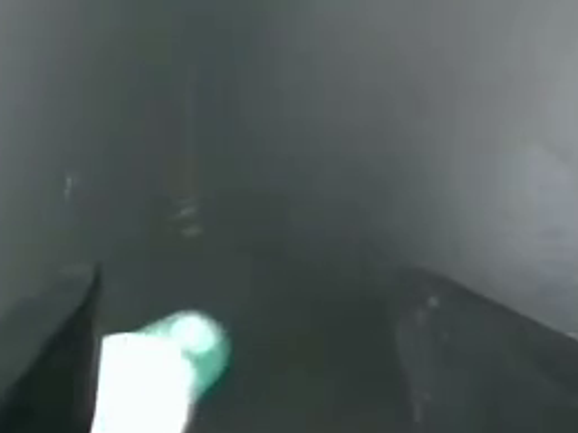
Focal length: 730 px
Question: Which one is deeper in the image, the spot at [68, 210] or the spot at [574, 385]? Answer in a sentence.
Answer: The spot at [68, 210] is deeper.

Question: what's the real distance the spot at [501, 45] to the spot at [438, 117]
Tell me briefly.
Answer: 2.4cm

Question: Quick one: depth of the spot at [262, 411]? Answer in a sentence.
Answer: It's roughly 19.8cm from the lens.

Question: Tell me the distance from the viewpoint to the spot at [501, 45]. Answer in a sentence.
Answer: It's about 19.0cm away.

